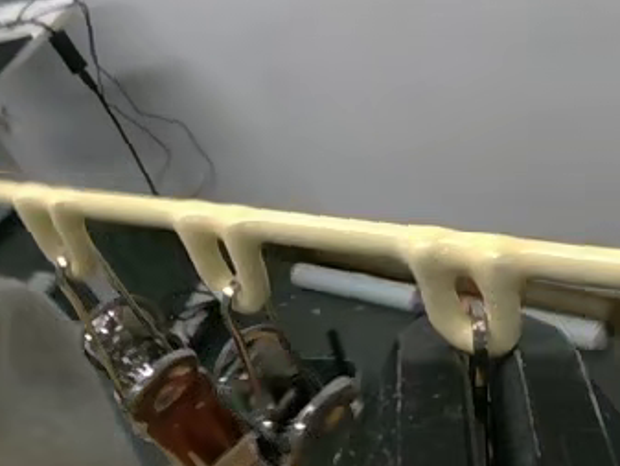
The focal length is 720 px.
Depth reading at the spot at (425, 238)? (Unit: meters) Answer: 0.081 meters
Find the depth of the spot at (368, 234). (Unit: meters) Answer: 0.089 meters
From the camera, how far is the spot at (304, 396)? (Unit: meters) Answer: 0.119 meters
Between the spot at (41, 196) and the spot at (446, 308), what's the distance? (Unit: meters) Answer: 0.075 meters
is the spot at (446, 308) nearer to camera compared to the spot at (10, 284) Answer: yes
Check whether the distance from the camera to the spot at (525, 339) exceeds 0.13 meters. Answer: no
